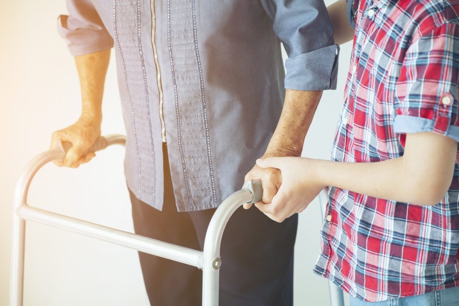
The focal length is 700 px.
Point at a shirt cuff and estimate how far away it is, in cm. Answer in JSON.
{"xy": [83, 37], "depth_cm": 144.7}
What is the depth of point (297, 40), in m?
1.135
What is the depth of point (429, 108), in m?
0.879
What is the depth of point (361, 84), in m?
1.002
